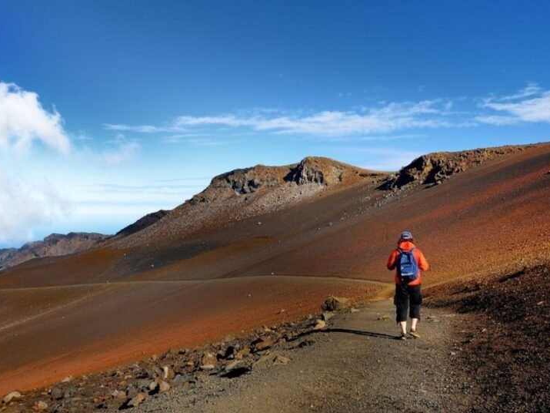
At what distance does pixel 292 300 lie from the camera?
58.3 feet

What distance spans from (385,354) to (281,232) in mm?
37112

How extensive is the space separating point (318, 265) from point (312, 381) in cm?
1917

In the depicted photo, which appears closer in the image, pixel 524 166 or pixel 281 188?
pixel 524 166

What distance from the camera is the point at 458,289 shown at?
12.9 metres

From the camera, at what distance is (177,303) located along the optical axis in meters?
23.0

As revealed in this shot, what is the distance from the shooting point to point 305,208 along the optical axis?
51406 mm

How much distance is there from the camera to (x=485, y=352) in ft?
22.0

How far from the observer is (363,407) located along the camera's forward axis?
5162 mm

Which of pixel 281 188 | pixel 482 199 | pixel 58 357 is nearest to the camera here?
pixel 58 357

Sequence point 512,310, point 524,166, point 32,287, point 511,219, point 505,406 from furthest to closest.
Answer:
point 32,287, point 524,166, point 511,219, point 512,310, point 505,406

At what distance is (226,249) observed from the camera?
139 feet

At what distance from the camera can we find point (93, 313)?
25749 mm

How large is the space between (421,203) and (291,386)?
97.9 ft

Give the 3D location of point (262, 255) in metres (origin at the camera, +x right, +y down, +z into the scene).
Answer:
(-0.93, 3.56, 33.65)

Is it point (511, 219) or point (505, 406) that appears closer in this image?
point (505, 406)

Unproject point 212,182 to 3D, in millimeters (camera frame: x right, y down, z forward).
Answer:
(-10181, -3796, 74658)

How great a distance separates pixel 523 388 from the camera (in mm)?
5139

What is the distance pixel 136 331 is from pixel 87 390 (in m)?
9.08

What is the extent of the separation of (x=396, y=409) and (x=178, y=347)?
1001cm

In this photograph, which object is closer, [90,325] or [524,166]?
[90,325]

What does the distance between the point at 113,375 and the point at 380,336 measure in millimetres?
6665

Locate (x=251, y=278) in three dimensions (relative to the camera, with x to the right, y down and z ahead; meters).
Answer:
(-1.32, 3.90, 25.03)
